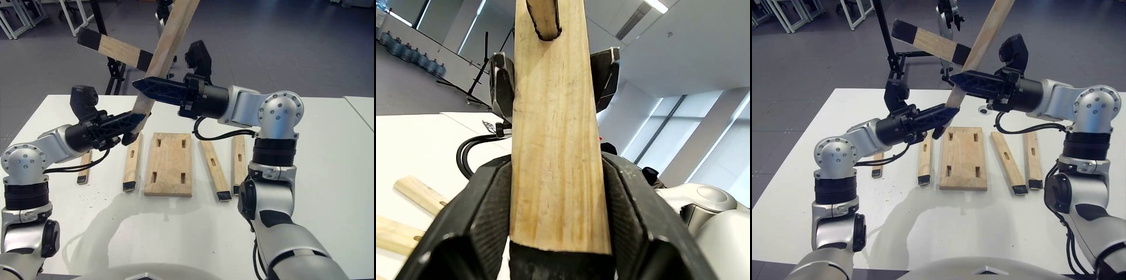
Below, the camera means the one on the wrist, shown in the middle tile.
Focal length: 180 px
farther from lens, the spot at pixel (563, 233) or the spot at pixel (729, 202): the spot at pixel (729, 202)
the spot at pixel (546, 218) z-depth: 71 millimeters
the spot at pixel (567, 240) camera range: 67 millimeters
